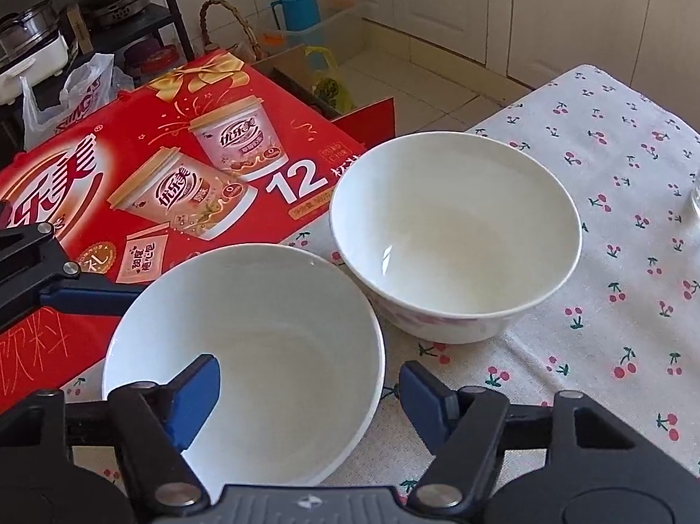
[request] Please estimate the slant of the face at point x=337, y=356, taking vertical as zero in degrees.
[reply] 41°
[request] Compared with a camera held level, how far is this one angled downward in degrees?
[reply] 53°
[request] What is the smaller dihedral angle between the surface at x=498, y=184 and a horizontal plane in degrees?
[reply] 55°
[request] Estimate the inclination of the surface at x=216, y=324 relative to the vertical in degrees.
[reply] 45°
